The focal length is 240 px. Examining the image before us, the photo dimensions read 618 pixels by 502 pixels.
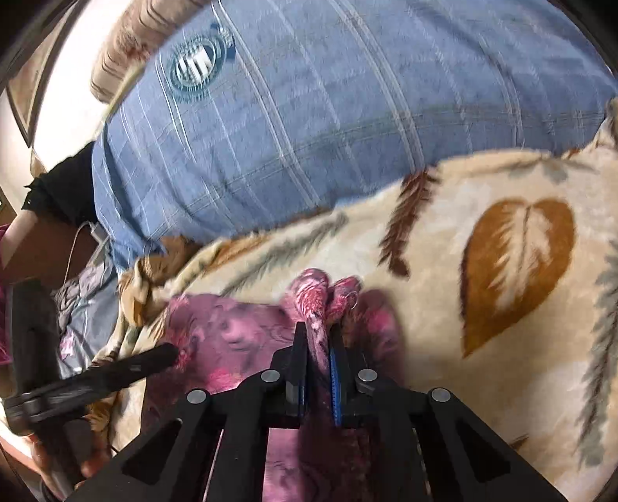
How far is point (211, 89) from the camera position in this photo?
0.269 m

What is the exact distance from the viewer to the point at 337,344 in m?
0.095

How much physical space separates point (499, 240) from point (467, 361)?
0.103 meters

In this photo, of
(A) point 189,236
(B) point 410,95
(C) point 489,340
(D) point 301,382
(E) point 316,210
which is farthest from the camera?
(A) point 189,236

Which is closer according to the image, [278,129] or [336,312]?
[336,312]

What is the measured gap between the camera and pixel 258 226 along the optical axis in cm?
36.1

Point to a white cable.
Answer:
[72, 248]

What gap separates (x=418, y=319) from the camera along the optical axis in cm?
14.5

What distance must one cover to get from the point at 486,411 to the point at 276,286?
23.5cm

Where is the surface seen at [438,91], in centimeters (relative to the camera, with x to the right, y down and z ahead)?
(14.1, -18.1, 19.6)

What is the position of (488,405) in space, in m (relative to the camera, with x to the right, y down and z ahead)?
(0.095, 0.080, 0.080)

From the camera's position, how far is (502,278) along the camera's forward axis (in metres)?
0.126

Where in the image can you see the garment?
(232, 334)

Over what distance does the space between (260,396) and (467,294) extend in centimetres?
14.4

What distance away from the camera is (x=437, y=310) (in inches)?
5.56

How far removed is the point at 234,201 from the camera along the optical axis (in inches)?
13.59

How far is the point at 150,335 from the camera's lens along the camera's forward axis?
0.328m

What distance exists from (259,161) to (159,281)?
274 millimetres
